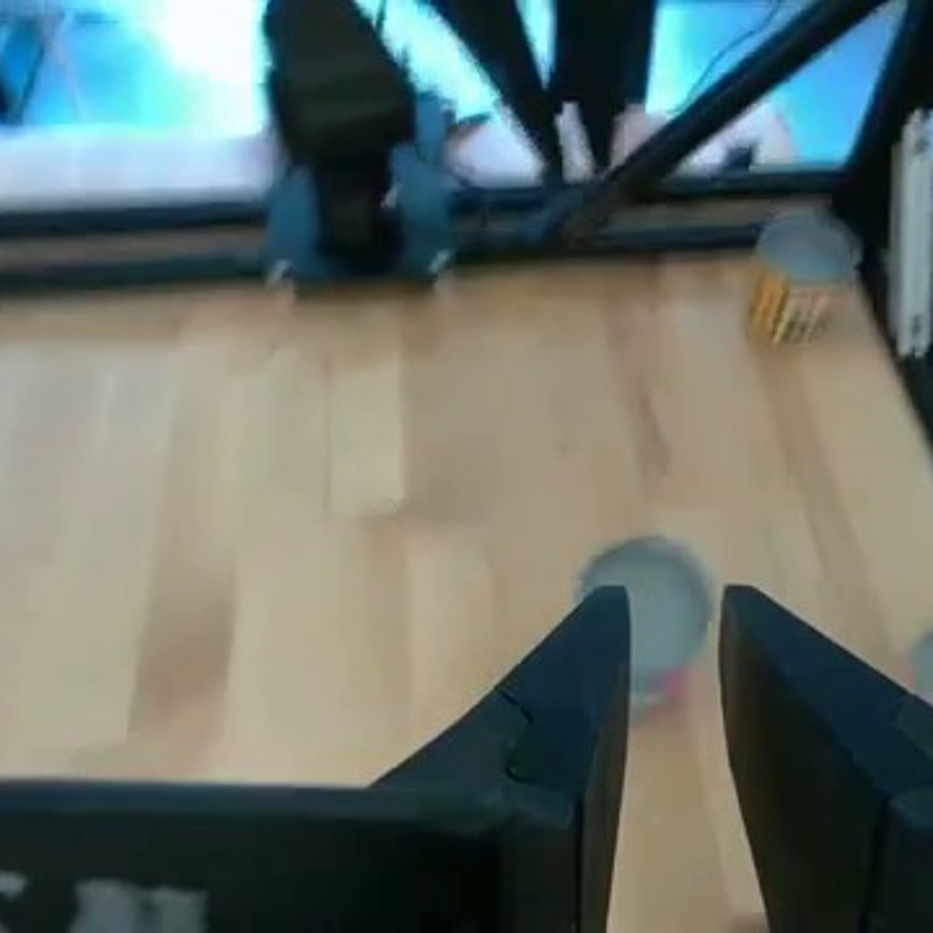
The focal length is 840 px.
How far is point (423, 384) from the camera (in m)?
0.544
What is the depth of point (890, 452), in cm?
53.5
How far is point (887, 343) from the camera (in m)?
0.587
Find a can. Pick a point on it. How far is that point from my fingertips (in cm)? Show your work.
Where the fingertips would meet: pixel (668, 622), depth ≈ 11.0 cm
Can: pixel (804, 244), depth ≈ 55.8 cm
Ahead = object depth - fingertip depth = 55.8 - 11.0 = 44.8 cm
Right of the fingertips ≈ 13.3 cm
Down from the fingertips ≈ -17.3 cm
Distance = √(ahead² + right² + down²) = √(44.8² + 13.3² + (-17.3)²) = 49.8 cm
